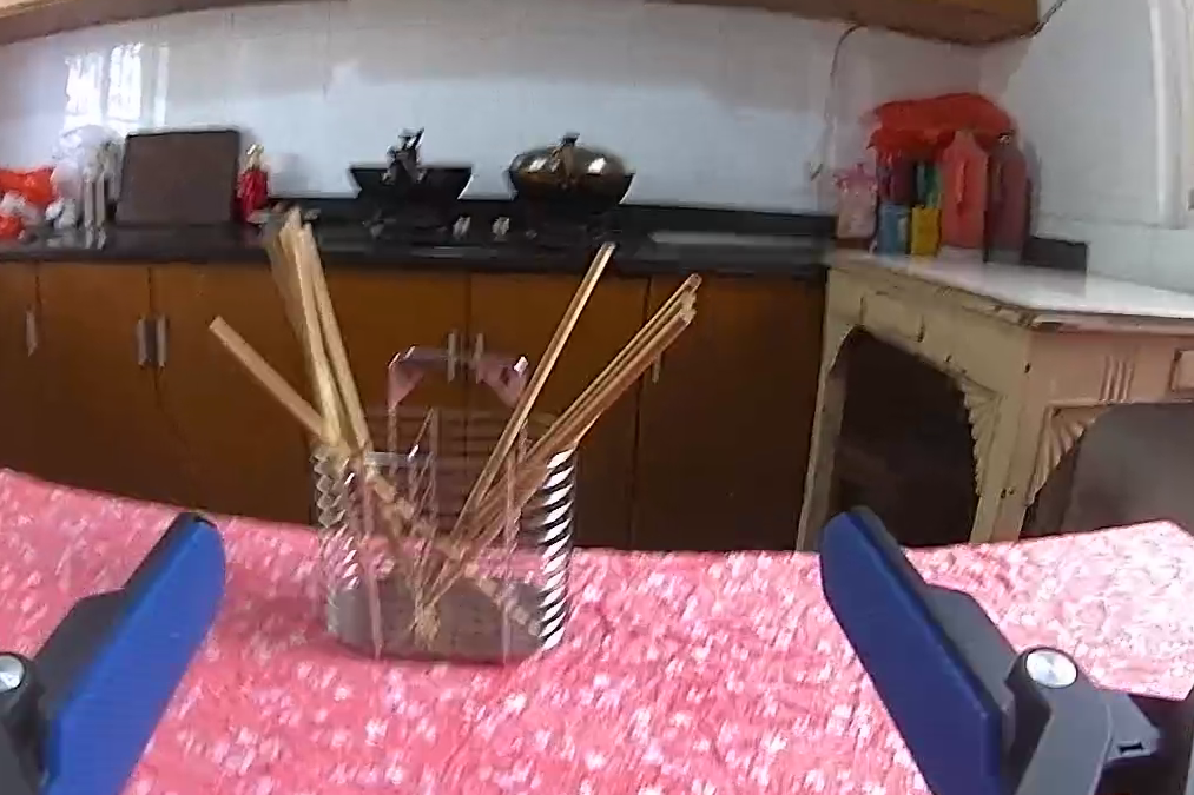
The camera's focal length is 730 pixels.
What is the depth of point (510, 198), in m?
1.89
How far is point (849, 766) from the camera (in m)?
0.28
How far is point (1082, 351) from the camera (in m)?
0.68
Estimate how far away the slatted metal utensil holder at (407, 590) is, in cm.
41.2
